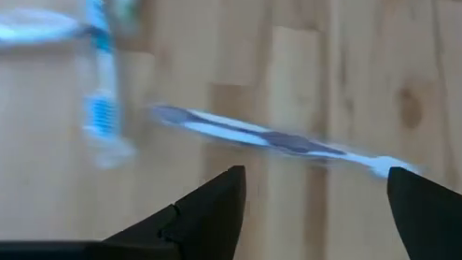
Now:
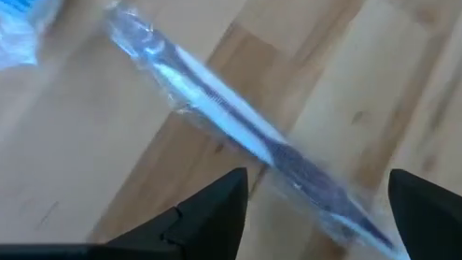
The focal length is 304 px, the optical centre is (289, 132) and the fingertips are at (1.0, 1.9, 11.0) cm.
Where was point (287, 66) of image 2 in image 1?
[250, 91]
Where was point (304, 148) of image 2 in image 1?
[281, 128]
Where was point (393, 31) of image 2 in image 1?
[297, 42]
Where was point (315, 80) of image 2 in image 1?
[267, 91]
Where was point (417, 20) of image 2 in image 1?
[307, 29]
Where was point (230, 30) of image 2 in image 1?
[209, 87]
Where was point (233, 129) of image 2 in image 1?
[240, 137]
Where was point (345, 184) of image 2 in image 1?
[310, 135]
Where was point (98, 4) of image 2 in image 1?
[136, 106]
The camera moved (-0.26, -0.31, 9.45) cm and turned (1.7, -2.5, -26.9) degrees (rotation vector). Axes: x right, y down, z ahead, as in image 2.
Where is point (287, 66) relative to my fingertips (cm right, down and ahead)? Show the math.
In image 1: (250, 91)
Lens distortion: small
Without the rotation = (250, 91) rotated by (-1.7, 2.5, 26.9) degrees = (284, 90)
Disparity in y = 90 - 66 = 24 px
Pixels from centre = 90 - 132 = -42 px
Depth = (focal length · move down - pixels from centre · move ahead) / disparity = (304 · (-0.31) - (-42) · 9.45) / 24 = (-94.24 - (-396.9)) / 24 = 302.66 / 24 = 12.6 cm
Right of the camera = (x - centre x) · depth / focal length = (287 - 289) · 12.6 / 304 = -0.1 cm
Down from the camera = (y - centre y) · depth / focal length = (66 - 132) · 12.6 / 304 = -2.7 cm
From the fingertips = (right, down, depth) - fingertips = (-0.1, -2.7, 12.6) - (1.0, 1.9, 11.0) = (-1.1, -4.6, 1.6) cm
Would closing now pinch that exact spot? no
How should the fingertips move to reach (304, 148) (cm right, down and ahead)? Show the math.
In image 1: (281, 128)
Lens distortion: small, but the point shifts too little to triangulate reliably
Depth by eye ≈ 12.0 cm
Right of the camera = (x - centre x) · depth / focal length = (304 - 289) · 12.0 / 304 = 0.6 cm
Down from the camera = (y - centre y) · depth / focal length = (148 - 132) · 12.0 / 304 = 0.6 cm
From the fingertips = (right, down, depth) - fingertips = (0.6, 0.6, 12.0) - (1.0, 1.9, 11.0) = (-0.4, -1.3, 1.0) cm
Would closing now pinch that exact spot? maybe
